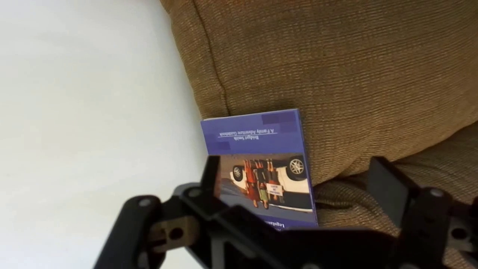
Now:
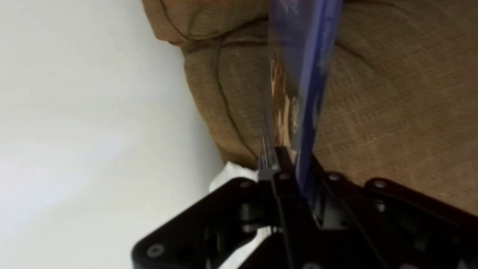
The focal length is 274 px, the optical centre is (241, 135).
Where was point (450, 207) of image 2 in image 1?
on the gripper
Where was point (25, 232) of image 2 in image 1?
out of view
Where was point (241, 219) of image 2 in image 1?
on the gripper
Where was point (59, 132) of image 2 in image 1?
out of view
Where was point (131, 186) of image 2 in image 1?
out of view
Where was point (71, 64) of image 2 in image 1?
hidden
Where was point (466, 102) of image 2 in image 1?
out of view
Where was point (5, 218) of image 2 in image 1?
out of view
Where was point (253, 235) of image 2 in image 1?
on the gripper
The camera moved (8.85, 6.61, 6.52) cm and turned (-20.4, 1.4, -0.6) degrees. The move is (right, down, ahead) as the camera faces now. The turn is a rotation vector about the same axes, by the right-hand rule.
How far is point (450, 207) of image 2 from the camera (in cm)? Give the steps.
Same point in image 1: it moves with the camera, so can't triangulate
Estimated depth ≈ 10.5 cm
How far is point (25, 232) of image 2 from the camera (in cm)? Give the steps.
Same point in image 1: out of view, so can't triangulate
Estimated depth ≈ 44.5 cm
